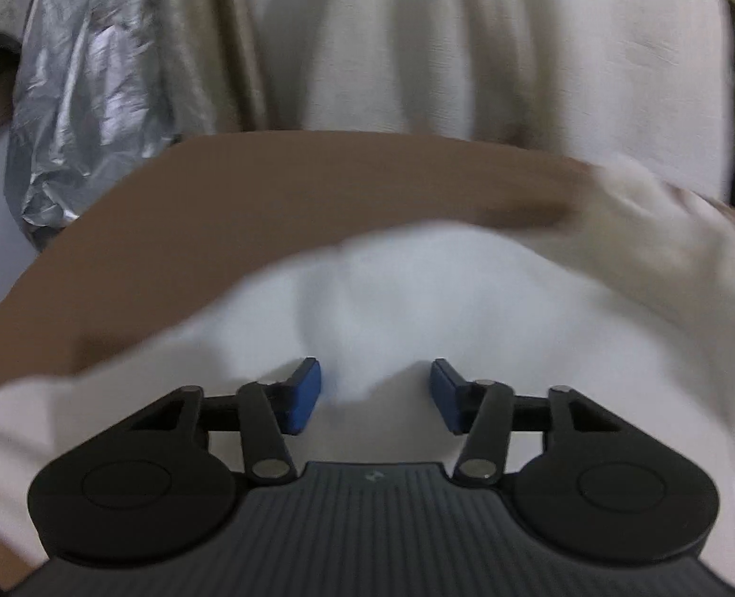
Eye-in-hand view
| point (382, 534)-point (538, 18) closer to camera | point (382, 534) |
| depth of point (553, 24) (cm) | 28.5 |
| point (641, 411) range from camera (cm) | 11.6 |
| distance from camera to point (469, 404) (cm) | 10.4 |
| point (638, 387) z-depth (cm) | 12.3 |
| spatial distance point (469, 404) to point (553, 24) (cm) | 44.8 |
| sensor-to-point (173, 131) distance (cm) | 61.9 |
